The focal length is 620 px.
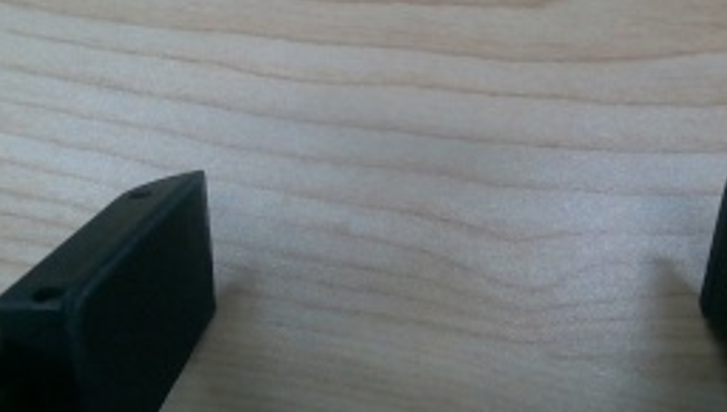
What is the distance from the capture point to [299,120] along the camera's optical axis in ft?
0.468

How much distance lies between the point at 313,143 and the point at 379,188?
0.061 feet

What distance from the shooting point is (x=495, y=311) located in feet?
0.417

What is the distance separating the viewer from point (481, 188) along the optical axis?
0.136 meters

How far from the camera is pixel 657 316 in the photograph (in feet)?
0.411

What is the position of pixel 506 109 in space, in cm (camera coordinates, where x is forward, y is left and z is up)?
(14.1, -3.3, 2.2)

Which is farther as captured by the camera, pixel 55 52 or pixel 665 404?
pixel 55 52

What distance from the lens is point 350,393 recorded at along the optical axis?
0.123 metres

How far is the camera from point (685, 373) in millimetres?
121

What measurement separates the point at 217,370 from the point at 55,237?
0.154 feet

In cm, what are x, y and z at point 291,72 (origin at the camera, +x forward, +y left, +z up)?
(14.7, 1.7, 3.2)

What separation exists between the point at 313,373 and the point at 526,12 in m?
0.098

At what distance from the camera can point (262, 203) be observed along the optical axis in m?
0.137

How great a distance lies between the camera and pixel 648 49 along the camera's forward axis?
144 mm

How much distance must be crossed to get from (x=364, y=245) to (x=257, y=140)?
0.115 ft

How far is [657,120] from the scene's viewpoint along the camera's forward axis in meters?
0.138

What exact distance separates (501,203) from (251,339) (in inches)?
2.36

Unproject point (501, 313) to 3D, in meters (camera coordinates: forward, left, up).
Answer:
(0.127, -0.029, -0.022)

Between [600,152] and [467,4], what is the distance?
4.9 cm
